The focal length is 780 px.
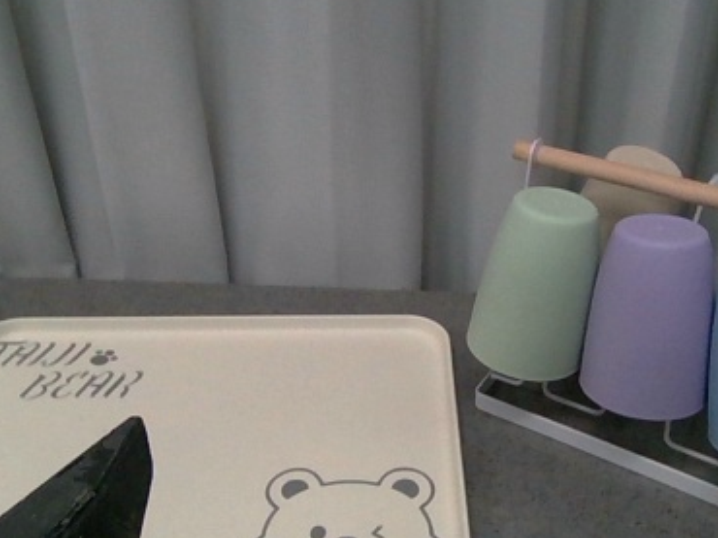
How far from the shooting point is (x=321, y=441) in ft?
1.702

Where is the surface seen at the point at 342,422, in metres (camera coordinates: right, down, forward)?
(-0.011, 0.106, 0.535)

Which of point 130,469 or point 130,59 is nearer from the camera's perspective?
point 130,469

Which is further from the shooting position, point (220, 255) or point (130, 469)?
point (220, 255)

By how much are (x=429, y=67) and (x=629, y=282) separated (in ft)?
0.861

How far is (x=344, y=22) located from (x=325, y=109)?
7.1 centimetres

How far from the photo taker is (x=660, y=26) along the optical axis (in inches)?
22.31

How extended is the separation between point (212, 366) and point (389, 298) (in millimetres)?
167

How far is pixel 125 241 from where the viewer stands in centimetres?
69.1

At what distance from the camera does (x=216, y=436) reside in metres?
0.528

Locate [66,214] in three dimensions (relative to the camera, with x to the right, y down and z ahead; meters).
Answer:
(-0.261, -0.049, 0.702)

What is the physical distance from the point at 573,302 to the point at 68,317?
0.414 metres

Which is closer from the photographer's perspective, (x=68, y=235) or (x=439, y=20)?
(x=439, y=20)

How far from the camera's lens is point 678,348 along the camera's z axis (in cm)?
42.2

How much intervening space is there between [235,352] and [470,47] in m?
0.299

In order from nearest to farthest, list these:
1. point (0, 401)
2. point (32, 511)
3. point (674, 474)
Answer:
point (32, 511) → point (674, 474) → point (0, 401)

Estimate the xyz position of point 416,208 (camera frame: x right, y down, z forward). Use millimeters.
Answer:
(49, -51, 658)

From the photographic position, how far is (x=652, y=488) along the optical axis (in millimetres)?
472

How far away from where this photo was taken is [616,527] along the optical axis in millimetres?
447

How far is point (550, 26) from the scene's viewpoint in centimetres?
56.2

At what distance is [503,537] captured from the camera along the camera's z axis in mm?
446

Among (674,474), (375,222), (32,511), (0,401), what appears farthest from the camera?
(375,222)

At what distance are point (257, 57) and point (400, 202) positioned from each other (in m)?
0.165
